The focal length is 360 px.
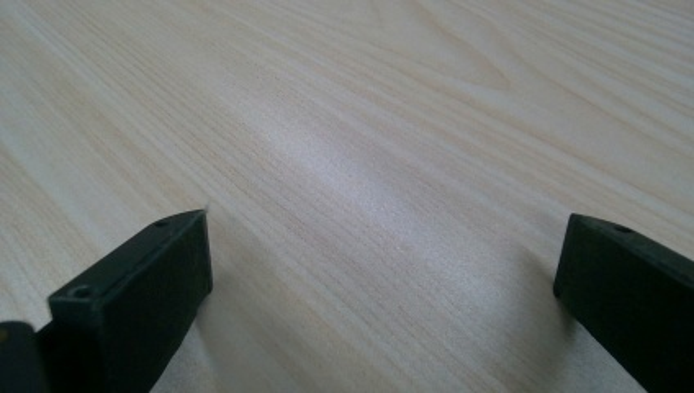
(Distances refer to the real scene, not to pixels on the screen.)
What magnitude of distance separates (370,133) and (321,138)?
17 millimetres

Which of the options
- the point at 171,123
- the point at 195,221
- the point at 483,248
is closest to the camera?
the point at 195,221

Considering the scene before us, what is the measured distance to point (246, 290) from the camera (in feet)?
0.320

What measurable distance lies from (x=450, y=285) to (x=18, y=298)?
0.387 feet

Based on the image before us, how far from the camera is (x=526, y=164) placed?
11.6 cm

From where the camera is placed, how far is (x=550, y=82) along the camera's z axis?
132mm

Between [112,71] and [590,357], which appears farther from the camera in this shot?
[112,71]

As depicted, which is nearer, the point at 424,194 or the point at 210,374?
the point at 210,374

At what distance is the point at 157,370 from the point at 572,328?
0.322 feet

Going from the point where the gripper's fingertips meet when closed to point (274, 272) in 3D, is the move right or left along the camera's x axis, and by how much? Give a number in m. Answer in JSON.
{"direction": "left", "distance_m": 0.029}

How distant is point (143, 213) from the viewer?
10.8 cm

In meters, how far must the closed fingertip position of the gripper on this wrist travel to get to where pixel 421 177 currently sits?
0.020

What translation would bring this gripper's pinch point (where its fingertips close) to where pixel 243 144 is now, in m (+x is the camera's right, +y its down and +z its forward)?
(-0.043, -0.024, 0.007)

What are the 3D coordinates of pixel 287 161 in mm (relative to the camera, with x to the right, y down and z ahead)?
(-19, -11, 116)

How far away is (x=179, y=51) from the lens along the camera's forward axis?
139 mm

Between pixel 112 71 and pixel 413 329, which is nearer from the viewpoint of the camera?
pixel 413 329

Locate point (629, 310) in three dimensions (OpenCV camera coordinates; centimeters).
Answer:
(5.2, 2.1, 6.5)

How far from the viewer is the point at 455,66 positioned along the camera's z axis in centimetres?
13.5

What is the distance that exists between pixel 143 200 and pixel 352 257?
6.7 centimetres

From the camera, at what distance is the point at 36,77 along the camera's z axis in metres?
0.133

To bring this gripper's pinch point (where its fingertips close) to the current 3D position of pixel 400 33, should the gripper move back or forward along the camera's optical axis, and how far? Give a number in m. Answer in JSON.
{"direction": "forward", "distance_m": 0.031}

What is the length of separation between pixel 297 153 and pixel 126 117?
0.063 meters

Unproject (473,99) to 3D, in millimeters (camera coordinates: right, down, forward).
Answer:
(46, -35, 128)

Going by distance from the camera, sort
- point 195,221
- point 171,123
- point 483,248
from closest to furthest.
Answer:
point 195,221, point 483,248, point 171,123

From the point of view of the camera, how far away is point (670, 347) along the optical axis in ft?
0.190

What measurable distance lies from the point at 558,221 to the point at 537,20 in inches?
3.64

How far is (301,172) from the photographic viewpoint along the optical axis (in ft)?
0.374
